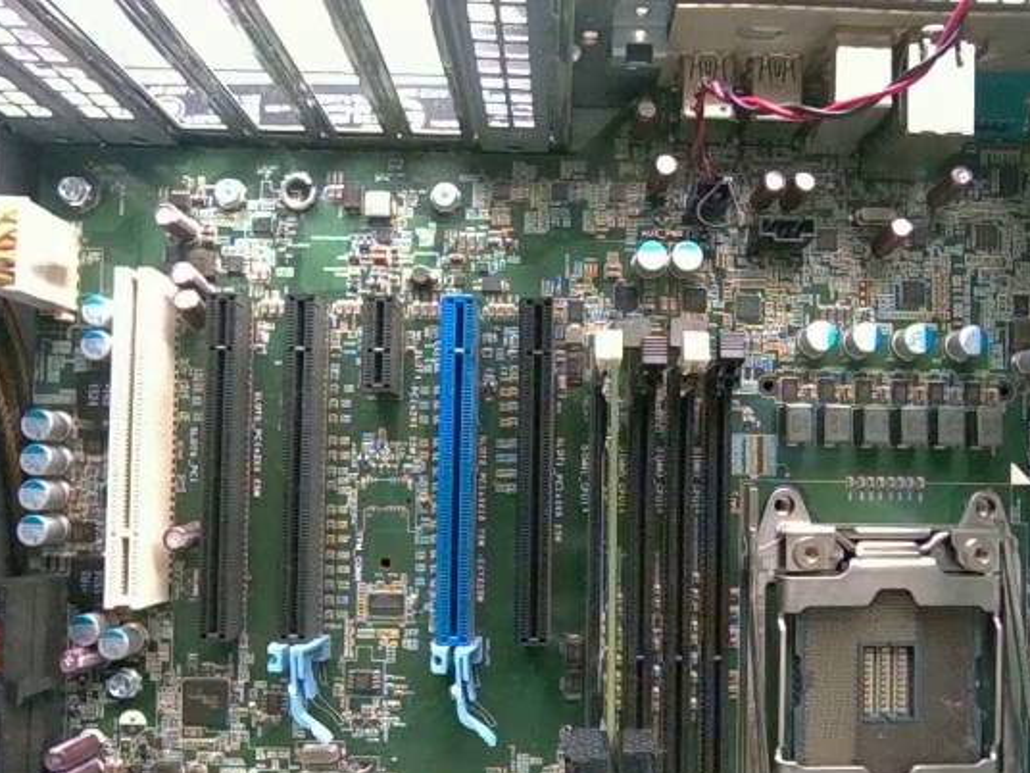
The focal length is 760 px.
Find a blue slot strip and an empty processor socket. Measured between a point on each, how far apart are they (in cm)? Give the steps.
Blue slot strip: at (456, 464), depth ~ 19.7 cm
Empty processor socket: at (892, 673), depth ~ 20.2 cm
Difference across the image ~ 12.9 cm
Depth difference = 20.2 - 19.7 = 0.5 cm
Straight-line distance = sqrt(difference across the image**2 + depth difference**2) = sqrt(12.9**2 + 0.5**2) = 12.9 cm
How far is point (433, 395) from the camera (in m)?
0.20
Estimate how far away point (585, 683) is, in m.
0.20
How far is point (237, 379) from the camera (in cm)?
19.6
